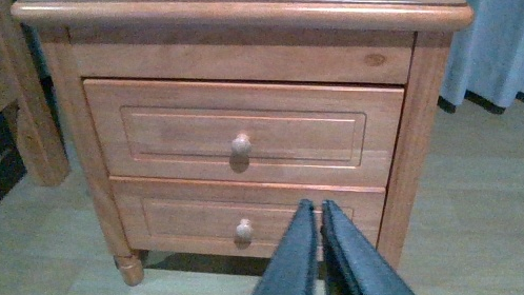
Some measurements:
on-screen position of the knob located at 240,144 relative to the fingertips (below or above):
Above.
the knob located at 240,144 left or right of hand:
Left.
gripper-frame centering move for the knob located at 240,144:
59 mm to the left, 225 mm down.
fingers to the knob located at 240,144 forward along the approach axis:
373 mm.
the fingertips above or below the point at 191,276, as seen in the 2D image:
Above.
